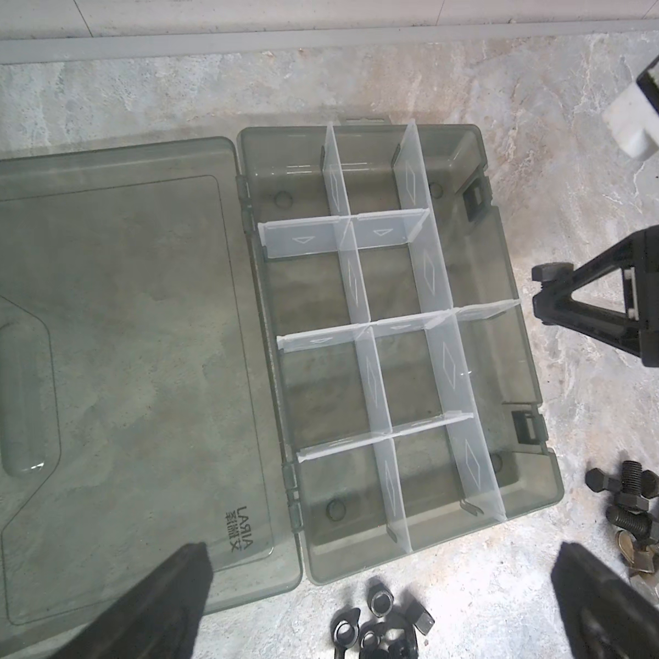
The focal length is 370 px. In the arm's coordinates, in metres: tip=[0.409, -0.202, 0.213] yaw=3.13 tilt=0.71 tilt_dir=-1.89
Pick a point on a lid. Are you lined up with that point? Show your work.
Lid: at (109, 429)
Going straight down, the gripper lands at: (313, 474)
Gap right in the image ≈ -0.140 m
Gap up in the image ≈ 0.032 m
Image right, in the arm's axes = (cos(yaw), sin(yaw)) = (cos(3.13), sin(3.13)) = (-1.000, 0.012)
Image up, in the arm's axes = (-sin(yaw), cos(yaw)) = (-0.012, -1.000)
Move = gap right · image right + gap up · image up = -0.140 · (-1.000, 0.012) + 0.032 · (-0.012, -1.000) = (0.140, -0.034) m
New position = tip + move = (0.409, -0.202) + (0.140, -0.034) = (0.549, -0.236) m
Length of the move = √(0.140² + (-0.034)²) = 0.144 m
Lined up (within 0.02 m)? 0.144 ≥ 0.02, so no
